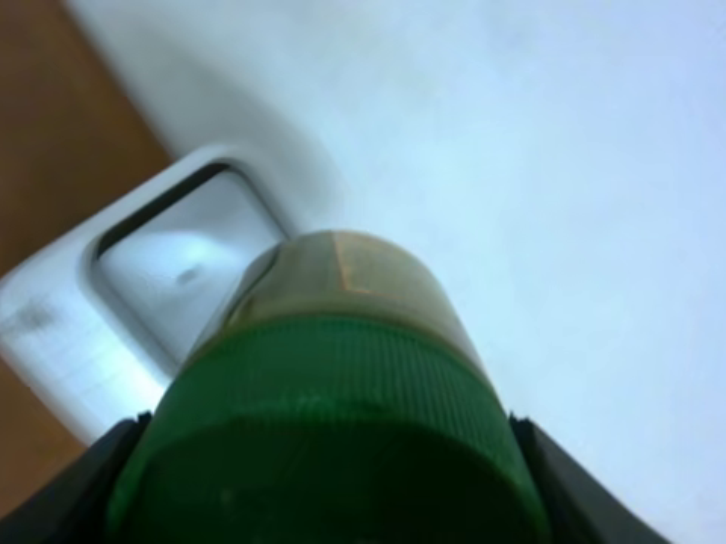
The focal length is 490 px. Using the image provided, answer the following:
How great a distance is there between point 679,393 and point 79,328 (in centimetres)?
26.1

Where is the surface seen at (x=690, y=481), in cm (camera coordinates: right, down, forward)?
(16.2, 10.4, 25.8)

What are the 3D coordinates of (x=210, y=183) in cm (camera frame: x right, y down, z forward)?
(-6.8, -3.9, 21.2)

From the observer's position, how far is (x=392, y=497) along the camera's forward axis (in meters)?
0.066

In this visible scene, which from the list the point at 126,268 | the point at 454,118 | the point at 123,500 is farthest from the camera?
the point at 454,118

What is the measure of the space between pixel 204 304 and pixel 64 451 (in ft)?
0.323

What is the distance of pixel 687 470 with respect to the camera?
25.6 cm

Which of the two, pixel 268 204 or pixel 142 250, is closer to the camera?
pixel 142 250

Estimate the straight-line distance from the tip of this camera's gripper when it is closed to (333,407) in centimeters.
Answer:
3.3

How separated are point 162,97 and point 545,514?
0.294m

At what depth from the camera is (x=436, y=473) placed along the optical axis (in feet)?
0.219

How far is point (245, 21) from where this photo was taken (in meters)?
0.234

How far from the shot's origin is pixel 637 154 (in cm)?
19.2

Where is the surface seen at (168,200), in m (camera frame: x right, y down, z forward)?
(-0.083, -0.031, 0.202)

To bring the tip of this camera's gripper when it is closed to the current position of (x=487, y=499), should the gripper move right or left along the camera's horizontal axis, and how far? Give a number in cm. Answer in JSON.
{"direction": "right", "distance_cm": 2.6}

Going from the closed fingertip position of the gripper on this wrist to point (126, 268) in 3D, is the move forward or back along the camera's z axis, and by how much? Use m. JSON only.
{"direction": "forward", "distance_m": 0.096}

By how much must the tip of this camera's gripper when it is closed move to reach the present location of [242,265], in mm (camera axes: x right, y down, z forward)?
(-45, -38, 123)

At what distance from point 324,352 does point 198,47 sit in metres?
0.237

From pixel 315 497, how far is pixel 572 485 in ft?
0.113

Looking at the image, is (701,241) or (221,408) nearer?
(221,408)

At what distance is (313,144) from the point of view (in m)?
0.255

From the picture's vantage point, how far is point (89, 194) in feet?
0.830

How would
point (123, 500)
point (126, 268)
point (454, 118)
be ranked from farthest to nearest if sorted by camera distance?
point (454, 118) > point (126, 268) > point (123, 500)

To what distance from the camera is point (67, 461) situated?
0.702ft

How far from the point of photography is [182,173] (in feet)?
0.676

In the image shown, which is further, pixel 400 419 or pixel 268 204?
pixel 268 204

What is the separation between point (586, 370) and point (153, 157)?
0.267 meters
